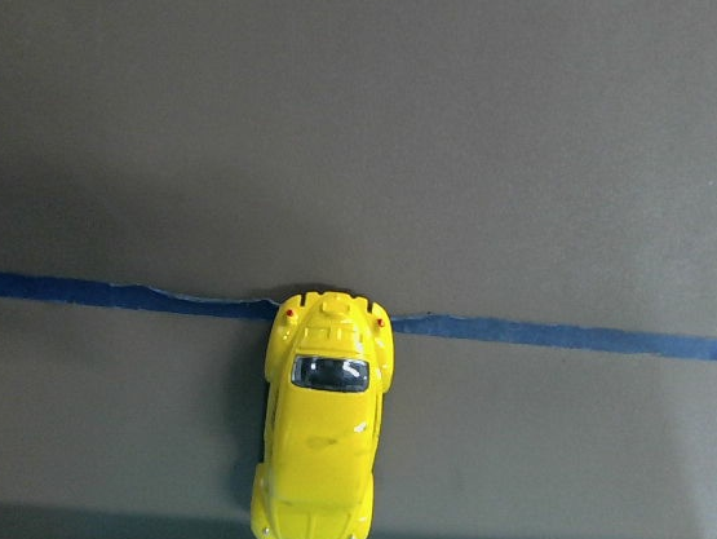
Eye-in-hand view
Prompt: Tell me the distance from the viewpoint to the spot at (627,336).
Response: The spot at (627,336) sits about 237 millimeters away.

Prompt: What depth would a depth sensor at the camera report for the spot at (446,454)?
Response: Looks like 248 millimeters.

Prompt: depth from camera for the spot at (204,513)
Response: The camera is 251 millimeters from the spot at (204,513).

